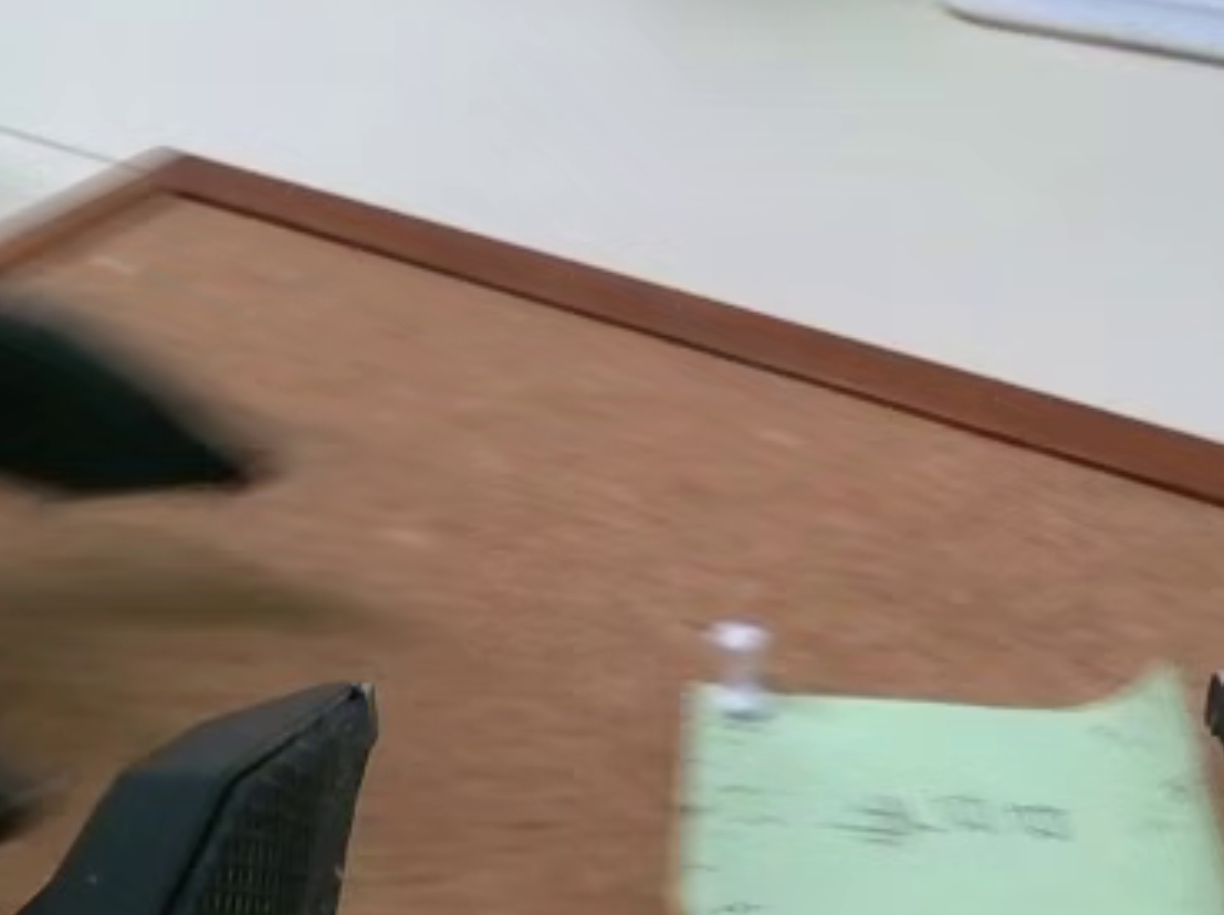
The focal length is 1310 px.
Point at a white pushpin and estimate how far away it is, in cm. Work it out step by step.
Position in the image: (741, 644)
Edges: (739, 621), (739, 714)
Size in the image = 714 - 621 = 93 px
True size: about 1.4 cm
Distance = focal length * true size / size in the image = 1310 * 1.4 / 93 = 19.7 cm
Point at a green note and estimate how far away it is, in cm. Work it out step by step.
Position in the image: (860, 837)
Edges: (682, 844), (1216, 825)
Size in the image = sqrt((1216 - 682)^2 + (844 - 825)^2) = 534 px
True size: about 7.5 cm
Distance = focal length * true size / size in the image = 1310 * 7.5 / 534 = 18.4 cm
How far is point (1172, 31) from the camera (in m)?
0.435
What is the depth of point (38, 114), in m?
0.392
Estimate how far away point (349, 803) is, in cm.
9.1
